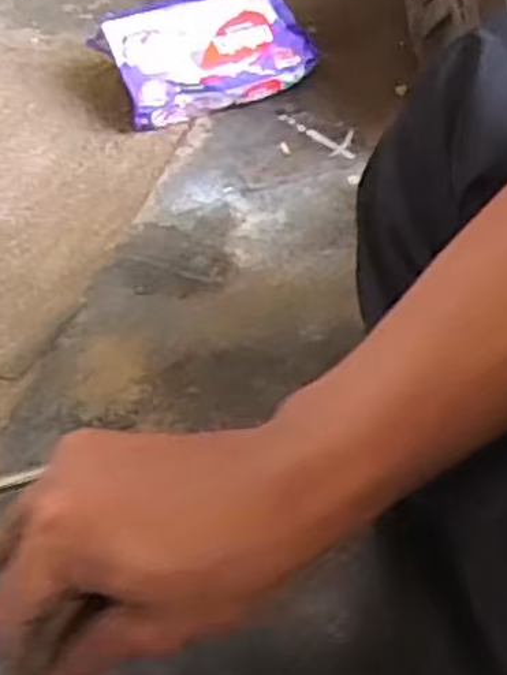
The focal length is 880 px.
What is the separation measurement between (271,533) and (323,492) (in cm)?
2.3

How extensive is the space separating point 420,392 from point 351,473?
0.037 m

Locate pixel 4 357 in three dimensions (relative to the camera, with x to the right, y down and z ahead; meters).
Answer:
(-0.151, 0.011, 0.560)

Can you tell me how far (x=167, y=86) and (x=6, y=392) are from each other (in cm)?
26.8

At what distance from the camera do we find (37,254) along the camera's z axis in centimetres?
61.5

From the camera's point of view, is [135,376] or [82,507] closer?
[82,507]

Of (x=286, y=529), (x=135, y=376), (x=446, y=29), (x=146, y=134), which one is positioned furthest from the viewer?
(x=146, y=134)

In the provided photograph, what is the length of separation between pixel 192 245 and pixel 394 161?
24.7 cm

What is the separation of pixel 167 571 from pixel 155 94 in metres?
0.446

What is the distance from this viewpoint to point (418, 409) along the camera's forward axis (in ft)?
1.005

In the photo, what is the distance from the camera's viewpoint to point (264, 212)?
0.636m

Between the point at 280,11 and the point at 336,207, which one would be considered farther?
the point at 280,11

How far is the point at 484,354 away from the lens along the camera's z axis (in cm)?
30.0

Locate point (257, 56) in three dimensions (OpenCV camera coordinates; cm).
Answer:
(0.3, -22.3, 68.9)

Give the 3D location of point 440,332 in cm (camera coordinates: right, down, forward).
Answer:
(6.7, -0.2, 30.9)

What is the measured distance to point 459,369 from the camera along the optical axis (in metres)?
0.302

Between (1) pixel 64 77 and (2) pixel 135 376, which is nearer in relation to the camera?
(2) pixel 135 376

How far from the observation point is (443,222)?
14.19 inches

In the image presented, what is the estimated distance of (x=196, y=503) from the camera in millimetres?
317

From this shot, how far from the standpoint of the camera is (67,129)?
0.704 m

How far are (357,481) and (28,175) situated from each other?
0.444 metres

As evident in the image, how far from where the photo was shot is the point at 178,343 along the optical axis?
560 millimetres

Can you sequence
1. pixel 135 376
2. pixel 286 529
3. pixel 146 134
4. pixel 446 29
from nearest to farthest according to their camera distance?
1. pixel 286 529
2. pixel 135 376
3. pixel 446 29
4. pixel 146 134
